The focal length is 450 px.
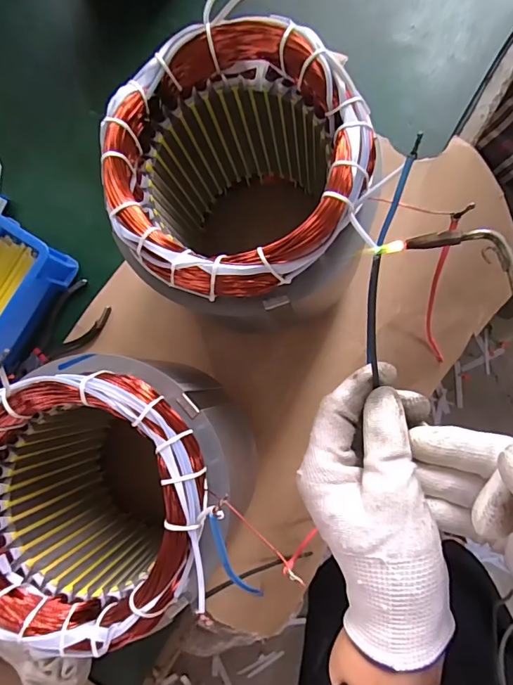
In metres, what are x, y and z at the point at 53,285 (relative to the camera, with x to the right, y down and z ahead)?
(-0.178, -0.050, 0.394)

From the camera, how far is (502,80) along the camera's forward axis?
1.219 feet

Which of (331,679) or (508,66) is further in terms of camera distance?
(508,66)

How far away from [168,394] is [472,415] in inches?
41.19

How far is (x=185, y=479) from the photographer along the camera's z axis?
0.216 m

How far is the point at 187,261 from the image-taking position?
224 millimetres

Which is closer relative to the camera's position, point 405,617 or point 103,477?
point 405,617

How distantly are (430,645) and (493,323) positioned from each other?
1.039 metres

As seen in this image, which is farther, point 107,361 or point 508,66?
point 508,66

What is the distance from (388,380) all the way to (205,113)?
0.190 meters

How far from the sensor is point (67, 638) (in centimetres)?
22.0

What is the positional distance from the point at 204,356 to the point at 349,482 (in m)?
0.197

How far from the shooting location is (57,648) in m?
0.218

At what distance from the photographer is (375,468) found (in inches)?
8.29

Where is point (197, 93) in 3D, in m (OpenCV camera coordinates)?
(-0.034, -0.143, 0.258)

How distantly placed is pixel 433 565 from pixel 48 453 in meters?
0.237

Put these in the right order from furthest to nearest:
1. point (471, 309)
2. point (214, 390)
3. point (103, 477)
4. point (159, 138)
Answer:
1. point (471, 309)
2. point (103, 477)
3. point (214, 390)
4. point (159, 138)

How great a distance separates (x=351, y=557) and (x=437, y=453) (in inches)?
2.49

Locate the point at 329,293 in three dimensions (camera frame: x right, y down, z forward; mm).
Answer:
(58, -39, 358)

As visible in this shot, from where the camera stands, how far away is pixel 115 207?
228mm

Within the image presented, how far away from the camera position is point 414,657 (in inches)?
7.77

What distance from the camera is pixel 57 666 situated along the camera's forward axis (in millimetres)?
342

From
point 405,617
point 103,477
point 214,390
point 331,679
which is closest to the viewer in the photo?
point 405,617
